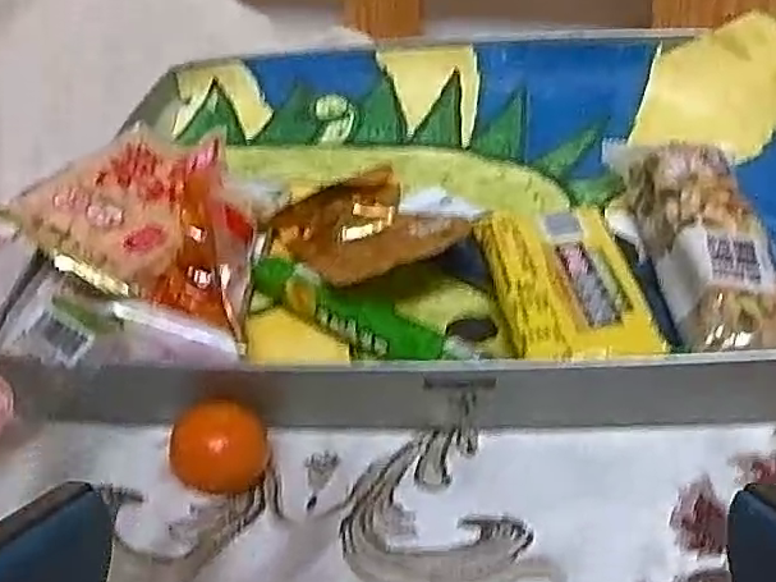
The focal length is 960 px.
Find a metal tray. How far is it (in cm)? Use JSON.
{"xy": [710, 392], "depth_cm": 30.6}
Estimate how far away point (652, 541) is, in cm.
27.4
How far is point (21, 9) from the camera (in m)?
0.526
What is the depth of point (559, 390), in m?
0.311
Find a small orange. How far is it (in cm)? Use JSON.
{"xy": [219, 449], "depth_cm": 30.4}
